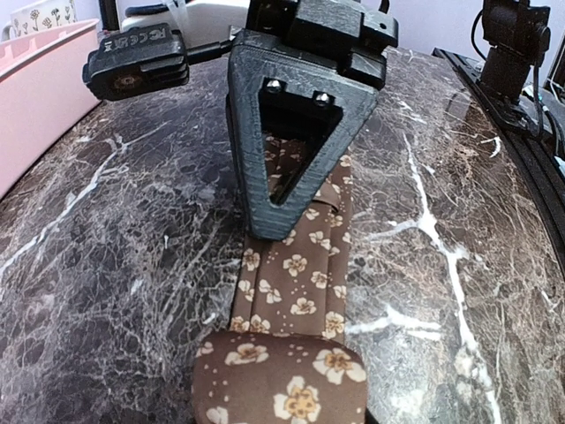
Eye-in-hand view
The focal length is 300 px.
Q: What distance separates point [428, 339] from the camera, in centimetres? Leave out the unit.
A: 11.8
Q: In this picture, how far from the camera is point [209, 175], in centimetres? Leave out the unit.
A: 18.7
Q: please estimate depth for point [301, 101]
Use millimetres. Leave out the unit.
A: 122
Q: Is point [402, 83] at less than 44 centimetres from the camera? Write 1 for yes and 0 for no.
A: 1
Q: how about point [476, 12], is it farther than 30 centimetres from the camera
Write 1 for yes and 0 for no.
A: 1
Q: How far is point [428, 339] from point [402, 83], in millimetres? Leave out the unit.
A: 298
